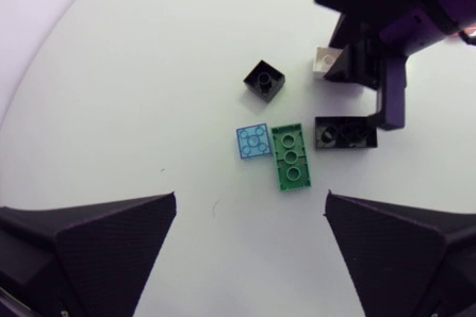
How wide do my fingers need to spread to hold the blue brick? Use centimetres. Reply in plain English.
My estimate is 3.1 cm.
